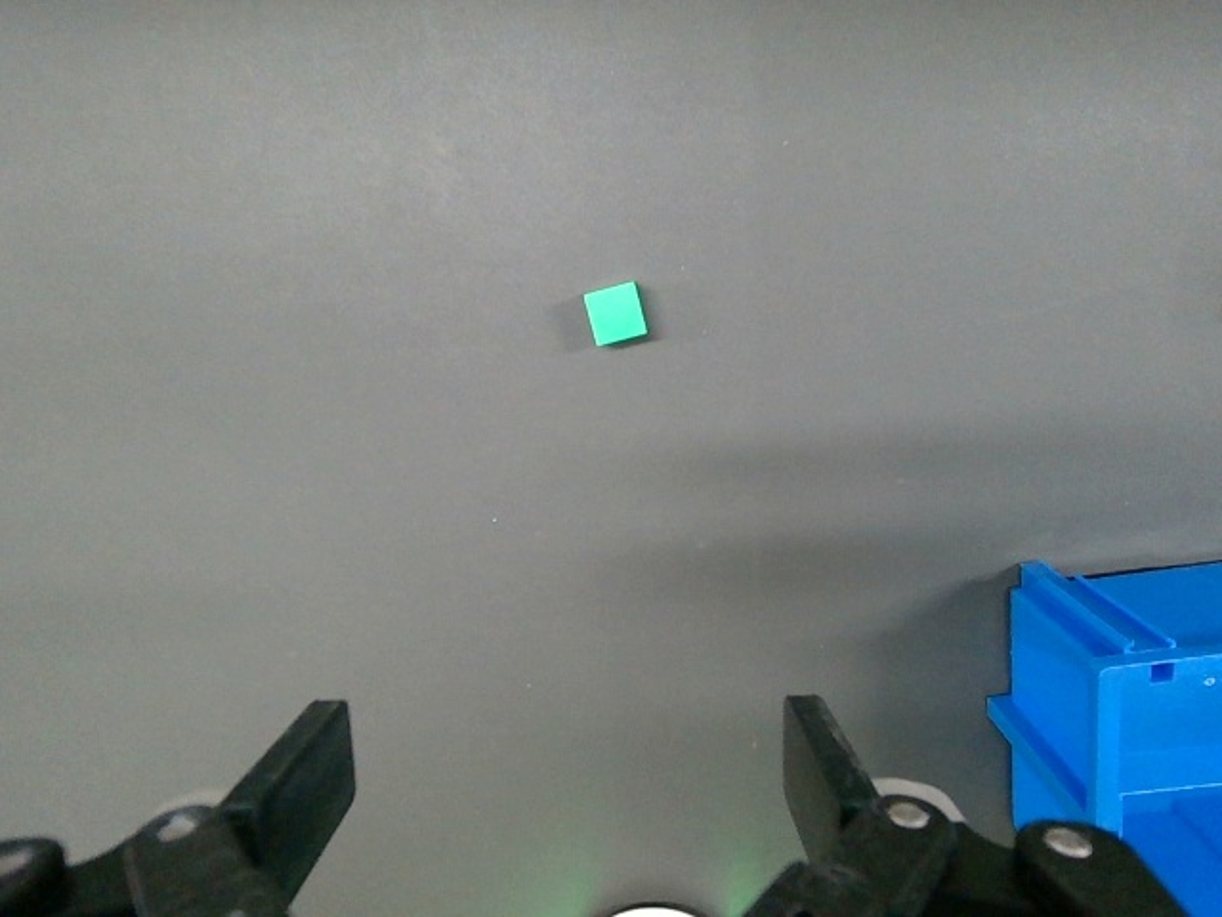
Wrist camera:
Suppose you stand behind the camera facing the same way. Which shoulder, left or right, is the blue bin at column 1110, row 715 closer to? right
For the blue bin at column 1110, row 715 to come early in a sideways sweep across the picture, which side should the sweep start on, right or left? right
